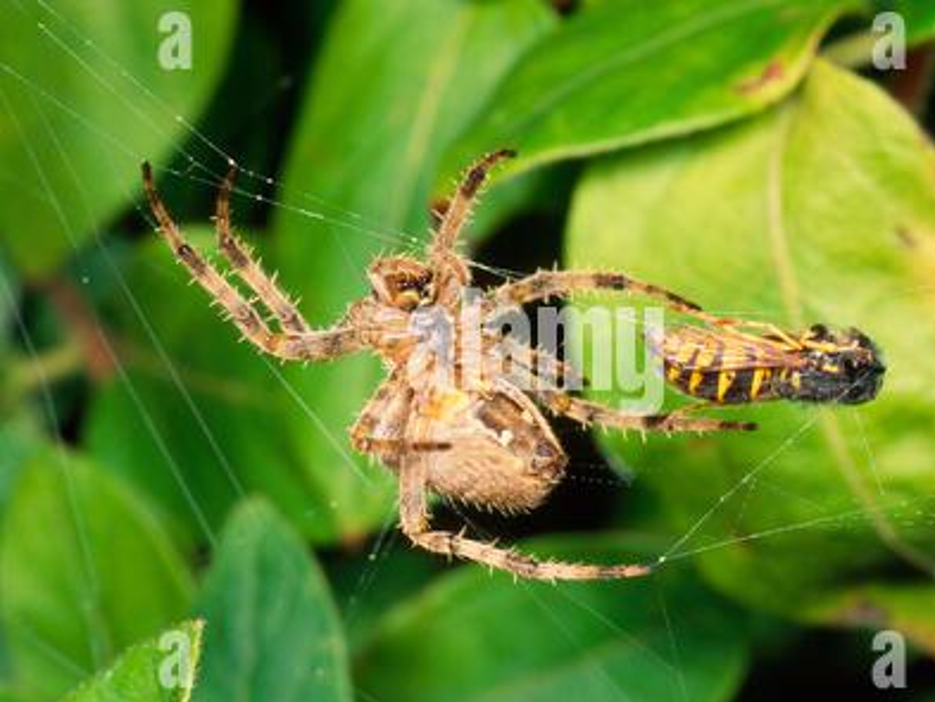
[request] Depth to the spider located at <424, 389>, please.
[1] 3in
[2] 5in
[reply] 2
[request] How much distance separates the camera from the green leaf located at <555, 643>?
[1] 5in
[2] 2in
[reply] 1
